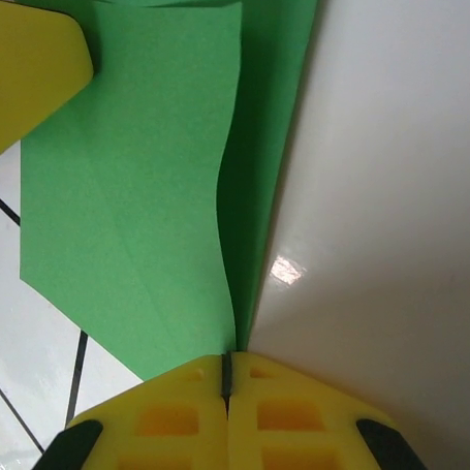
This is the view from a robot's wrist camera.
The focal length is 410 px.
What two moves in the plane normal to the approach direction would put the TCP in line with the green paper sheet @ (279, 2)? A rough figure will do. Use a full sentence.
To center the green paper sheet @ (279, 2) on the tool axis, the gripper moves 1 centimetre right and 8 centimetres up.
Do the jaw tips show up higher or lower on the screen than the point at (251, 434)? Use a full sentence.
In the photo, the jaw tips appear higher than the point at (251, 434).
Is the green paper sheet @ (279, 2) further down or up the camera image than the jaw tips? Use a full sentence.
The green paper sheet @ (279, 2) is further up in the camera image.
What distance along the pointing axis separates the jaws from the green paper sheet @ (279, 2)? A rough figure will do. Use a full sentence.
The remaining forward travel before the fingers are even with the green paper sheet @ (279, 2) is 1 centimetre.
